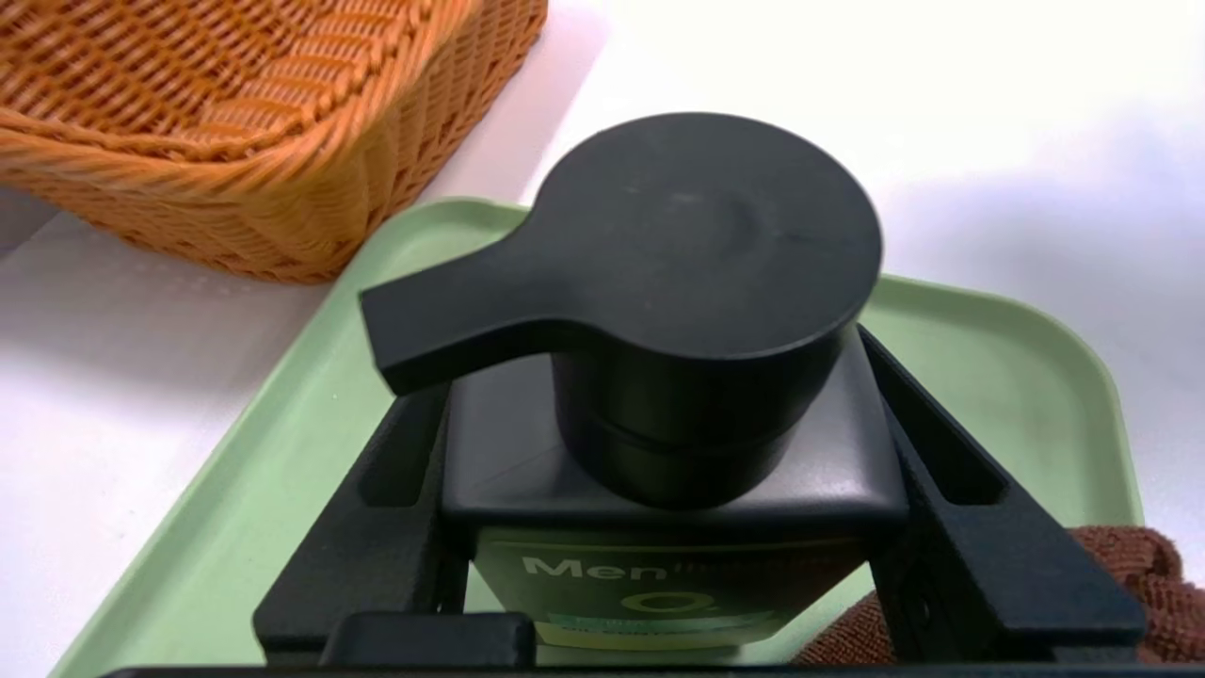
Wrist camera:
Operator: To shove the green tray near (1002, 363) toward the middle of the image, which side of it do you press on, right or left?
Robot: right
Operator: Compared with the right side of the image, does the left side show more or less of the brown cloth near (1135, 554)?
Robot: less
